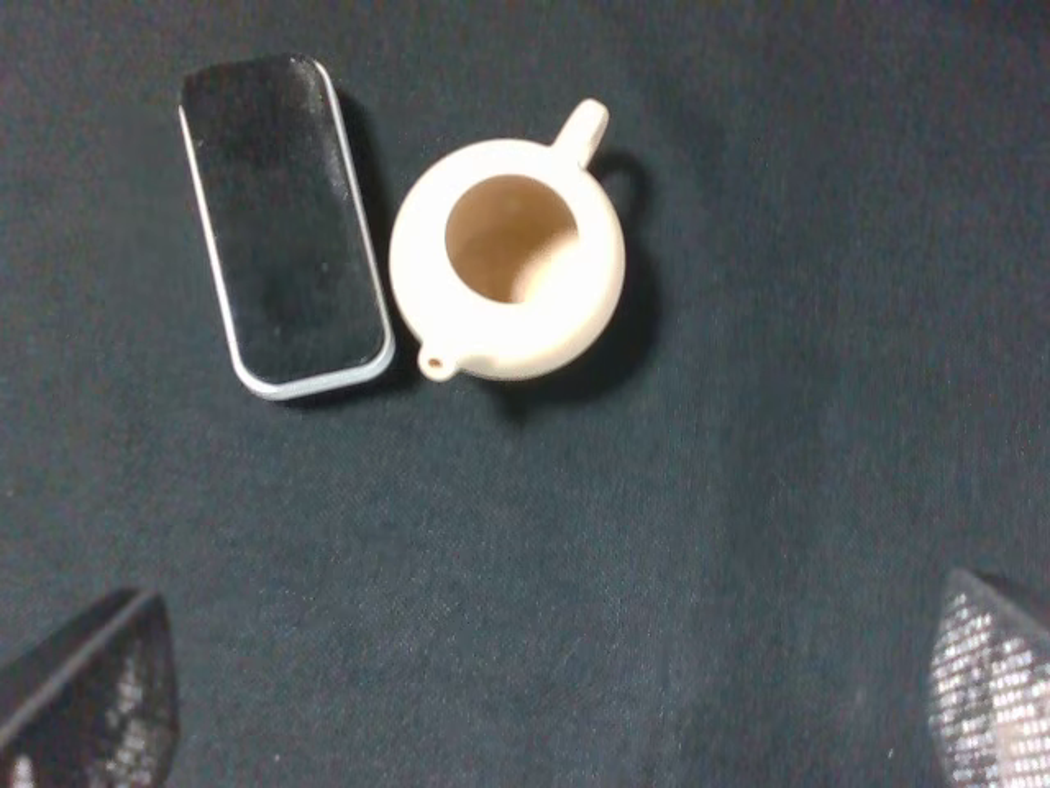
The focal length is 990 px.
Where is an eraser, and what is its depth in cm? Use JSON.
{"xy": [284, 220], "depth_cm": 37.3}
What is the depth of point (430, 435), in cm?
39.3
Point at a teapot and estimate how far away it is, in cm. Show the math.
Position in the image: (507, 263)
Edges: (492, 140), (521, 378)
Apparent size = √((521 − 492)² + (378 − 140)²) = 240 px
Real size ≈ 8.7 cm
Depth = focal length × real size / apparent size = 990 × 8.7 / 240 = 35.9 cm
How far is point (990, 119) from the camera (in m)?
0.429
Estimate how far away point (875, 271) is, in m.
0.415
